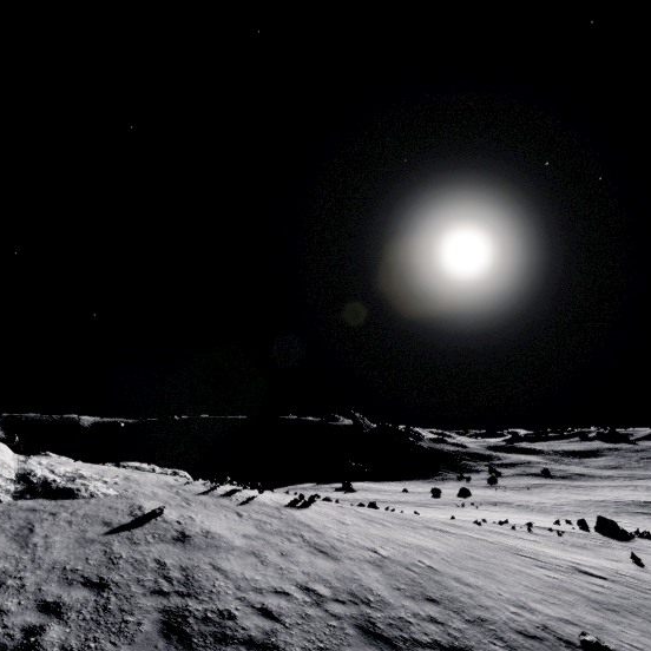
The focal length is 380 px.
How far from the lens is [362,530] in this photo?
1540 centimetres

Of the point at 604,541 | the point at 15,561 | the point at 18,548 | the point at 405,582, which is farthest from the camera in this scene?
the point at 604,541

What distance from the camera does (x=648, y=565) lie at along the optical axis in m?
17.3

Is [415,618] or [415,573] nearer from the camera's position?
[415,618]

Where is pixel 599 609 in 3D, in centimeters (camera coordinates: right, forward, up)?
(828, 1125, -865)

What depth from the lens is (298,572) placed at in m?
10.3

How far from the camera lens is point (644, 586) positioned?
14.0 meters

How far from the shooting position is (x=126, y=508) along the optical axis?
12.7 m

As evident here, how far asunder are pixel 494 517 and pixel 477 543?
1847 centimetres

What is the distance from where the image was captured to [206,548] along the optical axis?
1071 cm

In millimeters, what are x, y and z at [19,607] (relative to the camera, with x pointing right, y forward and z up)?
(-5786, 7024, -5381)

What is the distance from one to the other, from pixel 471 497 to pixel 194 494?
48.2m

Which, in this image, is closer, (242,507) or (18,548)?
(18,548)

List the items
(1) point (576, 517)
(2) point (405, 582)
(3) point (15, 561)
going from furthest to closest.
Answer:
(1) point (576, 517)
(2) point (405, 582)
(3) point (15, 561)

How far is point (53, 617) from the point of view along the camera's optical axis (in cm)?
693

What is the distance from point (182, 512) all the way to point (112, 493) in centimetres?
304

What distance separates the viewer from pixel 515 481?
71.4 m

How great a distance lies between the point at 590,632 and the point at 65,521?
48.1ft

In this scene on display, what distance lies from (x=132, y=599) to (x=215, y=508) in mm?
6753

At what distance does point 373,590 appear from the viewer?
398 inches

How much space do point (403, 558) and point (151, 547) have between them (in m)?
8.08

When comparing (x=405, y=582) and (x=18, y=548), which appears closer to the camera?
(x=18, y=548)

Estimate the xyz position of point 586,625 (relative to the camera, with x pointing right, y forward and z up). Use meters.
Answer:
(7.04, 10.03, -8.16)
